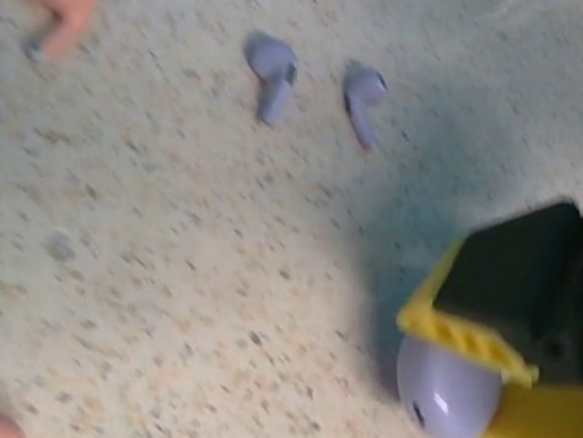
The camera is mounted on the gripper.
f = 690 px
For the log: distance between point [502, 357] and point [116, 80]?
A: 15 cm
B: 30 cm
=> A: 15 cm
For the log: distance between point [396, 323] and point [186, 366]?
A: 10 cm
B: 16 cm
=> A: 10 cm
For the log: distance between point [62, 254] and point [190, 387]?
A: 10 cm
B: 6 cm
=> B: 6 cm
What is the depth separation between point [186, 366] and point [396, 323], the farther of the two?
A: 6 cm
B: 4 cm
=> A: 6 cm
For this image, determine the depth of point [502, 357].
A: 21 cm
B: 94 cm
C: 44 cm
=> A: 21 cm
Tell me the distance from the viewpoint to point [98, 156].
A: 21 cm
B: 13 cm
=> A: 21 cm
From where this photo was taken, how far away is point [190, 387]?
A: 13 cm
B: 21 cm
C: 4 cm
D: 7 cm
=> B: 21 cm
